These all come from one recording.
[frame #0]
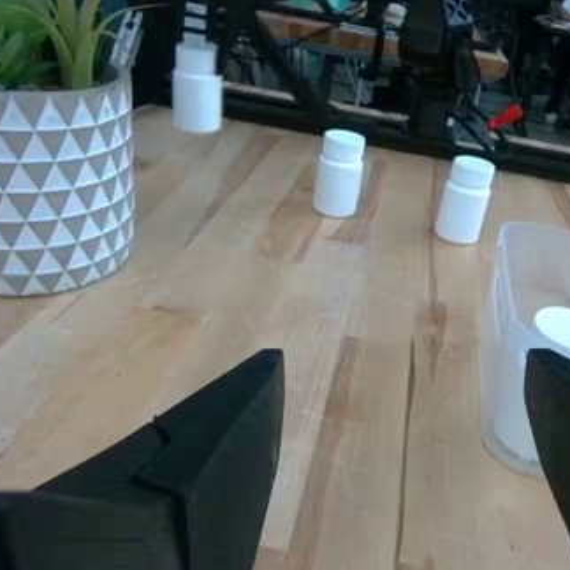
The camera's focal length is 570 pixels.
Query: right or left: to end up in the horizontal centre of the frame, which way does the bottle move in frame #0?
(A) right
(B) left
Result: (B) left
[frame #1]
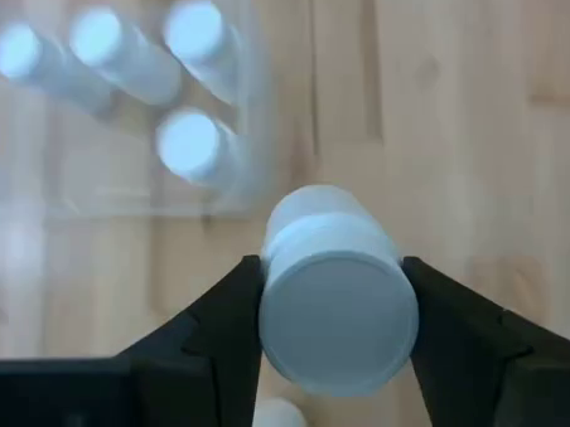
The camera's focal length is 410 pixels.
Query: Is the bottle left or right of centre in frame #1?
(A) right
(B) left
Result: (B) left
